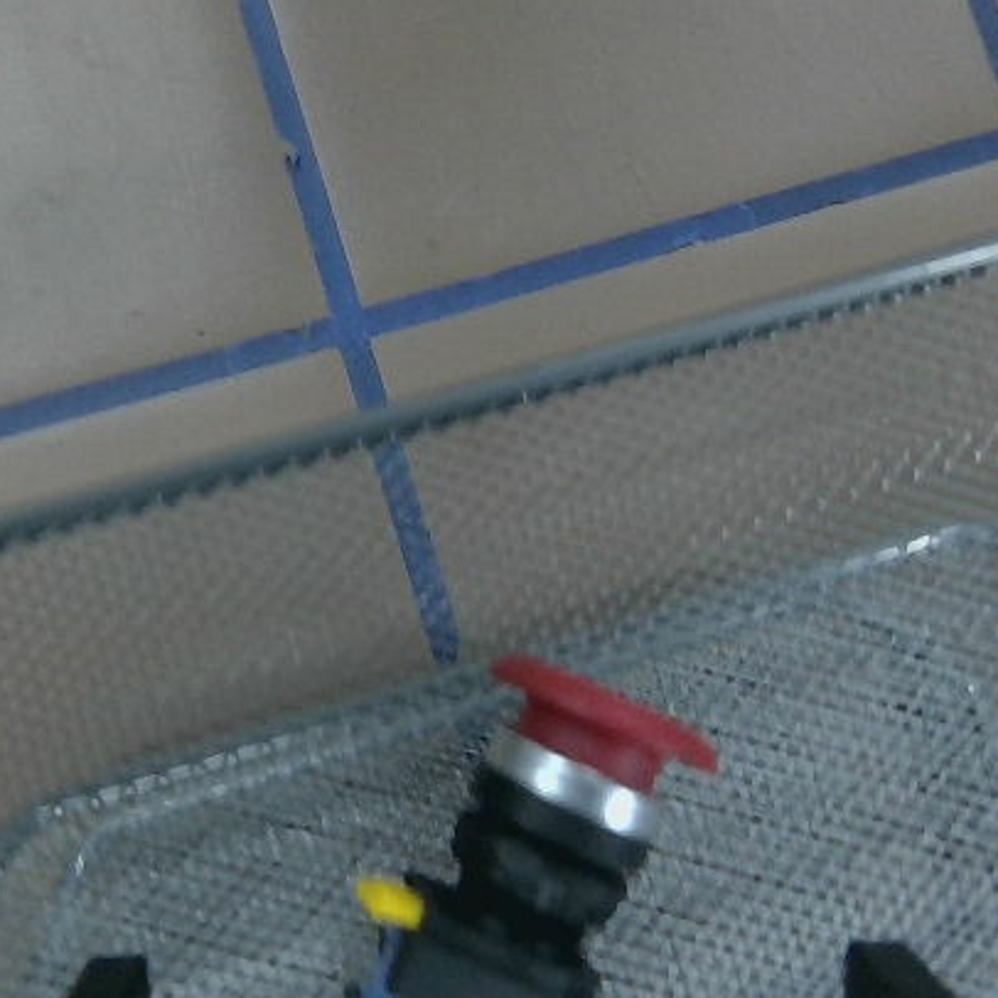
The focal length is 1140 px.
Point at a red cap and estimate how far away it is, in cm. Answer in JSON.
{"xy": [578, 719], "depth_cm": 28.7}
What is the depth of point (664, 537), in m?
0.368
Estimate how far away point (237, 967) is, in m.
0.329
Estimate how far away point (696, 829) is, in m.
0.343
